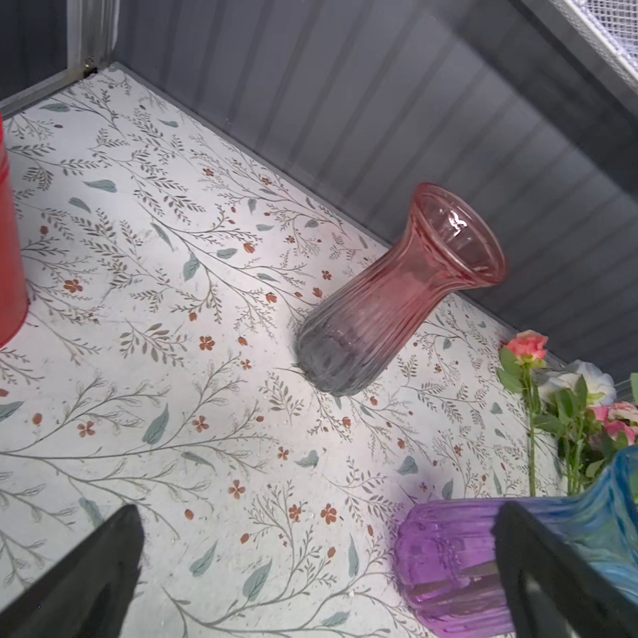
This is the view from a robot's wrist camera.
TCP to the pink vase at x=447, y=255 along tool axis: 18.8 cm.
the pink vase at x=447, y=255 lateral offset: Right by 9.6 cm.
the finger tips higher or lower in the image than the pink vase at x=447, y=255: Lower.
